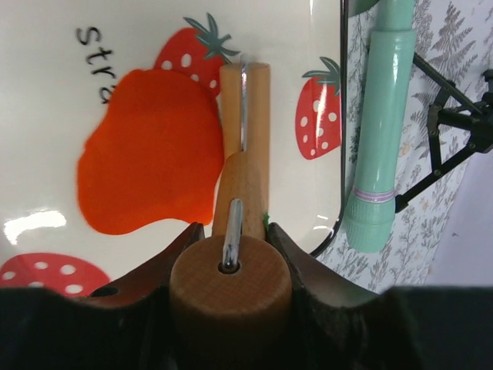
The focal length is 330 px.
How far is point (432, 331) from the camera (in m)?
0.031
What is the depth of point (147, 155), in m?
0.207
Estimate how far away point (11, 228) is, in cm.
18.4
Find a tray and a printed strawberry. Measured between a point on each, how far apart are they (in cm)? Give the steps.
Tray: pixel (9, 79), depth ~ 15.6 cm
Printed strawberry: pixel (318, 131), depth ~ 27.5 cm
Difference across the image ~ 17.6 cm
Depth difference = 27.5 - 15.6 = 11.9 cm
Straight-line distance = sqrt(difference across the image**2 + depth difference**2) = sqrt(17.6**2 + 11.9**2) = 21.2 cm
